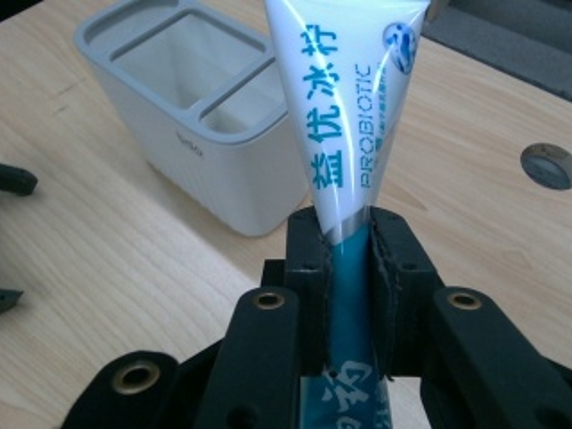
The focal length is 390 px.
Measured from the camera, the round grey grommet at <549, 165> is 0.325m away.
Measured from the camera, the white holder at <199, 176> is 0.249m away.
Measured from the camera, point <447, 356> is 0.061m away.
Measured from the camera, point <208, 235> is 0.294m away.
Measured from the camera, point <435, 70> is 0.378m away.
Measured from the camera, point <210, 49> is 0.271m away.
